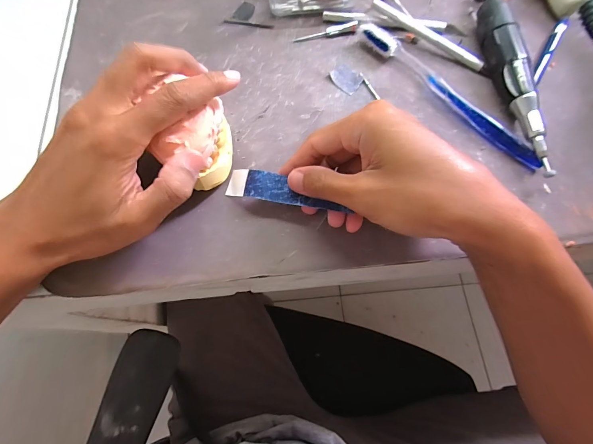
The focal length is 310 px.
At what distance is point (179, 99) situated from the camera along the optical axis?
0.581 feet

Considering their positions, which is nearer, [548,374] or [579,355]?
[579,355]

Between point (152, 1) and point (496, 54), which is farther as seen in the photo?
point (152, 1)

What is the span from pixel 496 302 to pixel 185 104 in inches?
8.95

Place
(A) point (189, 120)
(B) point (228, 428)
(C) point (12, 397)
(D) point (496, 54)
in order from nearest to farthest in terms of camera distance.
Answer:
(A) point (189, 120), (D) point (496, 54), (B) point (228, 428), (C) point (12, 397)

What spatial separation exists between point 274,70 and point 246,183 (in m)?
0.120

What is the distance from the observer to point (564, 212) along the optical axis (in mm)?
241

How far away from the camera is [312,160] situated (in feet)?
0.704

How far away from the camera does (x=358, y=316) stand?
986 mm

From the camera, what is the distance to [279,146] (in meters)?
0.255

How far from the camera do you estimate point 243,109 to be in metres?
0.265

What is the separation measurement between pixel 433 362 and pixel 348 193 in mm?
537

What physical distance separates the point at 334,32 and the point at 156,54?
6.97 inches

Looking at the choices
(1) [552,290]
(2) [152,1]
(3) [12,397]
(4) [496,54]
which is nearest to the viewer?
(1) [552,290]

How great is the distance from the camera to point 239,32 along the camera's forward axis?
296mm

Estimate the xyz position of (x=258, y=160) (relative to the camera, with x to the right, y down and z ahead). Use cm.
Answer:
(-3.1, -4.9, 24.9)

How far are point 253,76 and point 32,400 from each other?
726mm

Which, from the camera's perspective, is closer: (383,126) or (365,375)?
(383,126)

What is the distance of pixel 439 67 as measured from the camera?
287mm

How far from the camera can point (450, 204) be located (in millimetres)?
157

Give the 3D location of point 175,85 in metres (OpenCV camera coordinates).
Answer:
(-0.069, -0.077, 0.177)

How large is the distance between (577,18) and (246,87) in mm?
339

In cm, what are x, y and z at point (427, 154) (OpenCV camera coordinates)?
(6.8, -3.5, 16.3)
